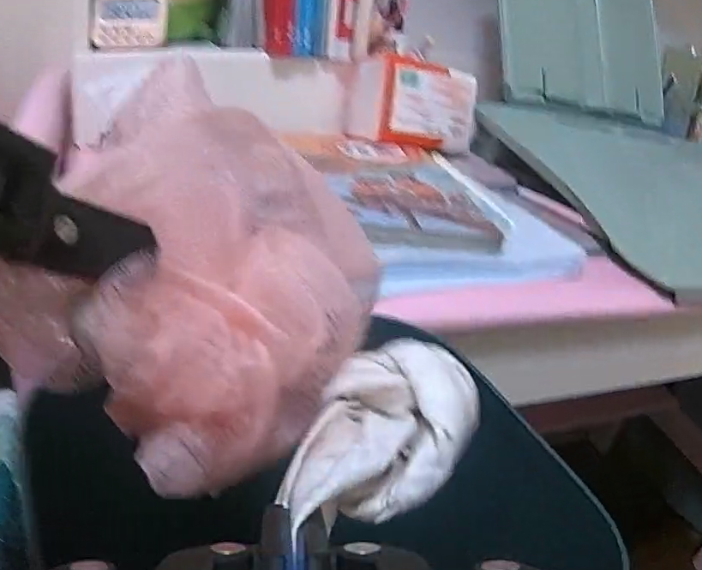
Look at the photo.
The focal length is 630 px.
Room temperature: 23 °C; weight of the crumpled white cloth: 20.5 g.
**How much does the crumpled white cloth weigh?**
20.5 g

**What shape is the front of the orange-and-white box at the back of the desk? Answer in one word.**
Rectangular

**i need the depth for the spot near (546, 473)
[mm] Roughly is fine. Number only.**
282

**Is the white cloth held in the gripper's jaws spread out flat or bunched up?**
The white cloth is bunched up.

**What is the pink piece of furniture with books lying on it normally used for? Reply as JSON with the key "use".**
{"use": "a surface for reading, writing and keeping things on"}

